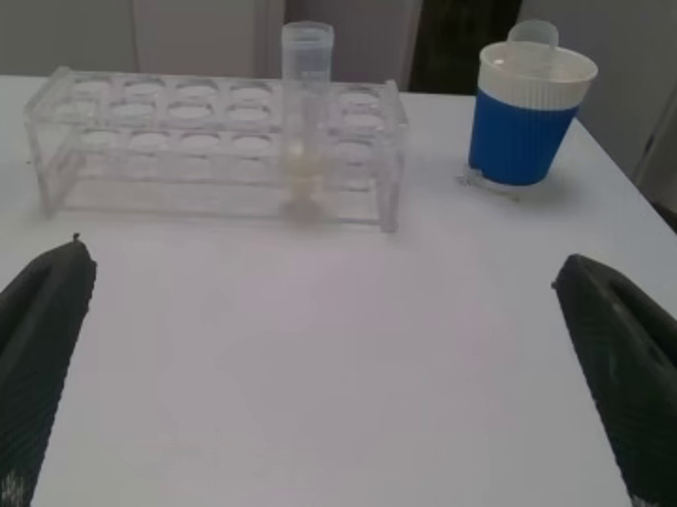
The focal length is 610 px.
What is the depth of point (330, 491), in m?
0.262
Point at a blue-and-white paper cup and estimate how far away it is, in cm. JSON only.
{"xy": [535, 76], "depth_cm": 40.7}
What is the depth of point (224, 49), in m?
1.135
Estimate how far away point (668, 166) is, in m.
1.639
